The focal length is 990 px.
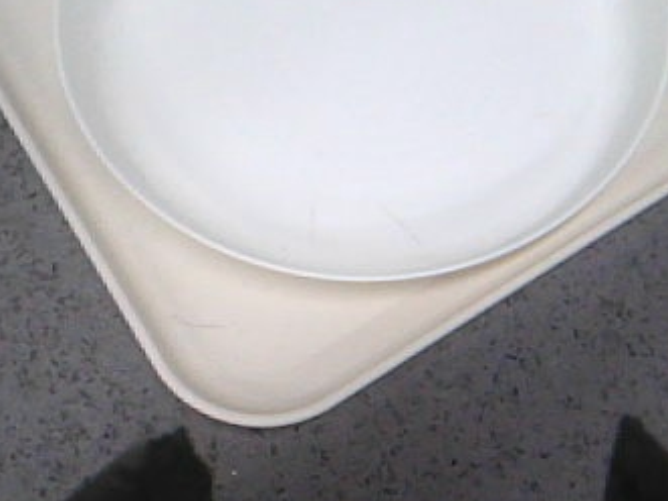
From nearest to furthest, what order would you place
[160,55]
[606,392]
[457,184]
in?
[606,392], [457,184], [160,55]

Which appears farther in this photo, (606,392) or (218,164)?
(218,164)

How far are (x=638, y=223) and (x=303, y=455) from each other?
0.394ft

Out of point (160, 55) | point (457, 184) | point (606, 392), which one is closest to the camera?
point (606, 392)

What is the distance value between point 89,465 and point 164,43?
0.436 feet

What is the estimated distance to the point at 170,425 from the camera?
273 millimetres

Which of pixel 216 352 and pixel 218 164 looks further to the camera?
pixel 218 164

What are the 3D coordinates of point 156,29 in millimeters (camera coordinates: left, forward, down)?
(56, 322, -70)

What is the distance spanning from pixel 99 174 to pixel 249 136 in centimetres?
4.5

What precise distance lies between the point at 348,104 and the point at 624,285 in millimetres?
101

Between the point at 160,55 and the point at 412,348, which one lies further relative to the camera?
the point at 160,55

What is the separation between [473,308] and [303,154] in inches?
2.80

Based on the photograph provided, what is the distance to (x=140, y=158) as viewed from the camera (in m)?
0.30

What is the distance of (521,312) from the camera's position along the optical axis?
0.921 ft

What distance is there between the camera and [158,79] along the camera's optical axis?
31.4 centimetres

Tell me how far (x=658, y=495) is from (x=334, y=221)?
0.648 ft

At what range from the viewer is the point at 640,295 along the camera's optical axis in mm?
281

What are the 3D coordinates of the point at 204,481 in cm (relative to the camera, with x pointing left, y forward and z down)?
(1.6, 12.1, 2.8)

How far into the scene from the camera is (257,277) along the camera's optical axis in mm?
287

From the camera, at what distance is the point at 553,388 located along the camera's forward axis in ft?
0.89

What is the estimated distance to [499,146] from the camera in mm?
300

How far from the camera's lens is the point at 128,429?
0.27 m

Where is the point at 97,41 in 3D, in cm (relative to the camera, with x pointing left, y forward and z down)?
(7.2, 31.3, -6.4)
